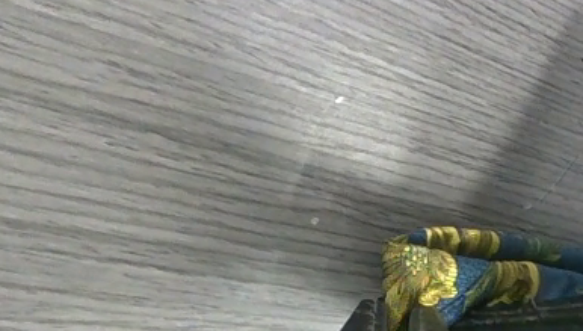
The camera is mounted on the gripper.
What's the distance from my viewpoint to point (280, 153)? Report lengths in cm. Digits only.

15

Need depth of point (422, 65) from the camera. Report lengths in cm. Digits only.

15

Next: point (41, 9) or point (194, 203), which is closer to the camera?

point (41, 9)

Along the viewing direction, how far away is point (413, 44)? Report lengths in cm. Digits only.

15

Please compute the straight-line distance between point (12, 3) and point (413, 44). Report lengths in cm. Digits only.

8

